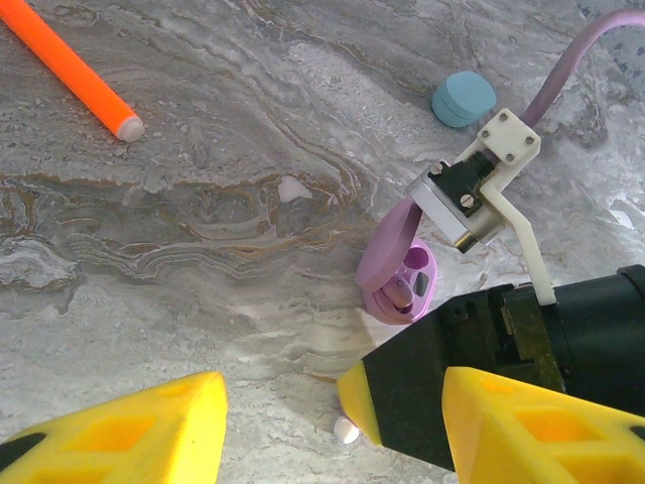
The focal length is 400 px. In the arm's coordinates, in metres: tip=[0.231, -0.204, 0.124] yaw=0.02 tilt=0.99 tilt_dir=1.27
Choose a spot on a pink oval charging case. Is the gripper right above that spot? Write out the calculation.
Pink oval charging case: at (395, 251)
Where the gripper would land: (230, 415)
Offset right in the image ≈ 0.061 m
Offset up in the image ≈ 0.074 m
Image right, in the arm's axes = (cos(yaw), sin(yaw)) = (cos(0.02), sin(0.02)) = (1.000, 0.020)
Image up, in the arm's axes = (-sin(yaw), cos(yaw)) = (-0.020, 1.000)
Move = offset right · image right + offset up · image up = 0.061 · (1.000, 0.020) + 0.074 · (-0.020, 1.000) = (0.060, 0.075) m
Goal = tip + move = (0.231, -0.204) + (0.060, 0.075) = (0.291, -0.129) m
Distance to move = √(0.060² + 0.075²) = 0.096 m
Lined up (within 0.02 m)? 0.096 ≥ 0.02, so no
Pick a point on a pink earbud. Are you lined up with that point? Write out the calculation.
Pink earbud: at (397, 289)
Where the gripper would land: (230, 415)
Offset right in the image ≈ 0.079 m
Offset up in the image ≈ 0.065 m
Image right, in the arm's axes = (cos(yaw), sin(yaw)) = (cos(0.02), sin(0.02)) = (1.000, 0.020)
Image up, in the arm's axes = (-sin(yaw), cos(yaw)) = (-0.020, 1.000)
Move = offset right · image right + offset up · image up = 0.079 · (1.000, 0.020) + 0.065 · (-0.020, 1.000) = (0.078, 0.067) m
Goal = tip + move = (0.231, -0.204) + (0.078, 0.067) = (0.309, -0.137) m
Distance to move = √(0.078² + 0.067²) = 0.103 m
Lined up (within 0.02 m)? 0.103 ≥ 0.02, so no
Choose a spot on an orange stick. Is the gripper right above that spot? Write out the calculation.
Orange stick: at (23, 20)
Where the gripper would land: (230, 415)
Offset right in the image ≈ -0.130 m
Offset up in the image ≈ 0.182 m
Image right, in the arm's axes = (cos(yaw), sin(yaw)) = (cos(0.02), sin(0.02)) = (1.000, 0.020)
Image up, in the arm's axes = (-sin(yaw), cos(yaw)) = (-0.020, 1.000)
Move = offset right · image right + offset up · image up = -0.130 · (1.000, 0.020) + 0.182 · (-0.020, 1.000) = (-0.134, 0.179) m
Goal = tip + move = (0.231, -0.204) + (-0.134, 0.179) = (0.097, -0.025) m
Distance to move = √((-0.134)² + 0.179²) = 0.224 m
Lined up (within 0.02 m)? 0.224 ≥ 0.02, so no
